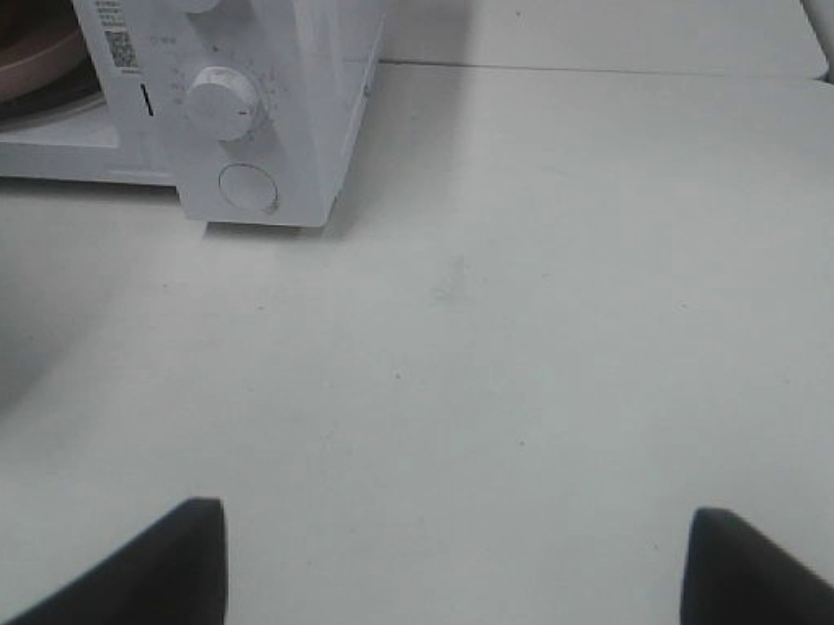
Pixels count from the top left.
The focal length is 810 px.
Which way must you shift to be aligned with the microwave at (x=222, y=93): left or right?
left
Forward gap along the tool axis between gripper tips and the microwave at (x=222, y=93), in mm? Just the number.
361
